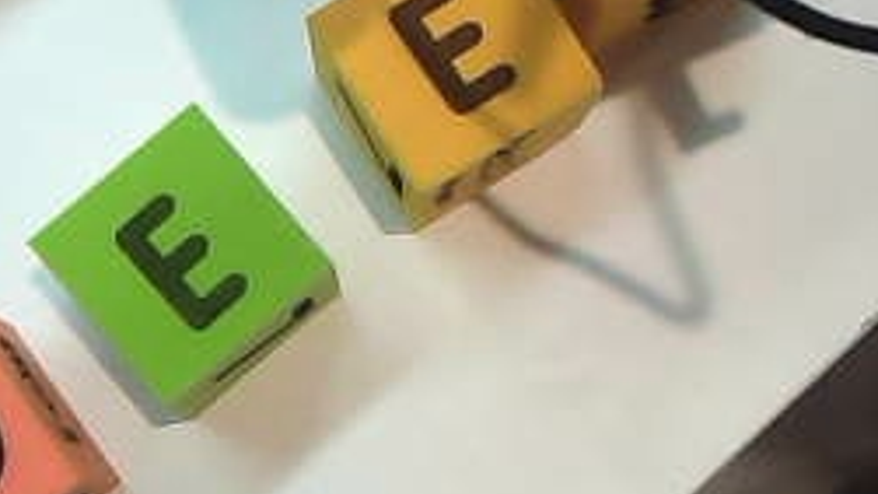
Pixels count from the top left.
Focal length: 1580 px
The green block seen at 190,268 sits 359 mm from the camera.
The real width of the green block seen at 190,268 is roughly 49 mm.
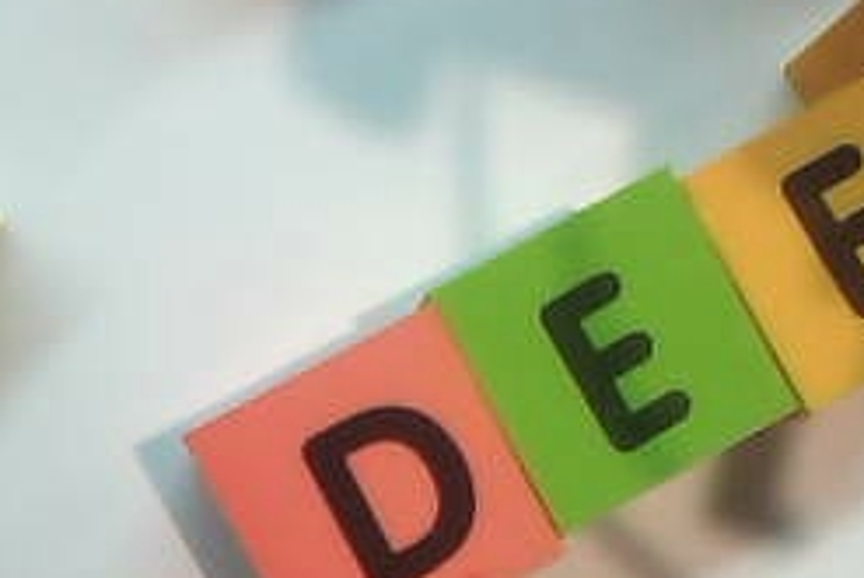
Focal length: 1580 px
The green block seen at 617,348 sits 285 mm from the camera.
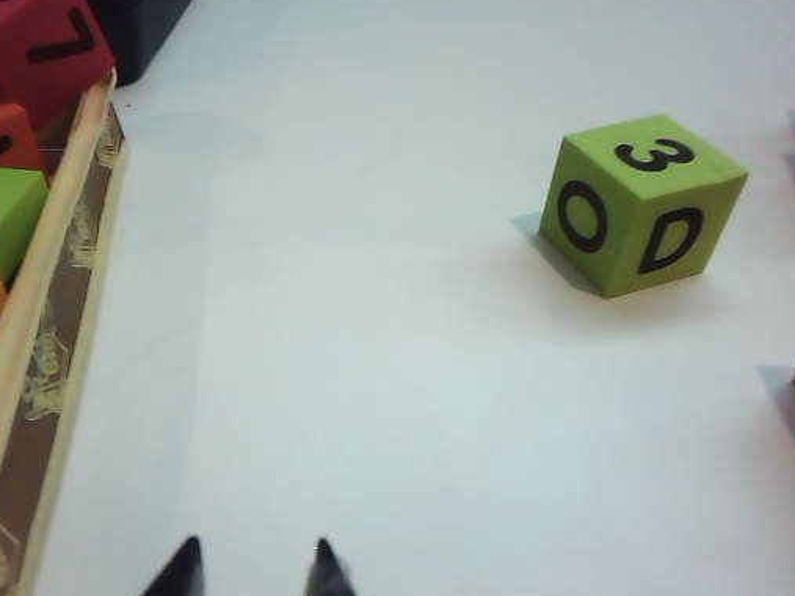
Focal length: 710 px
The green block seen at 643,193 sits 258 mm from the camera.
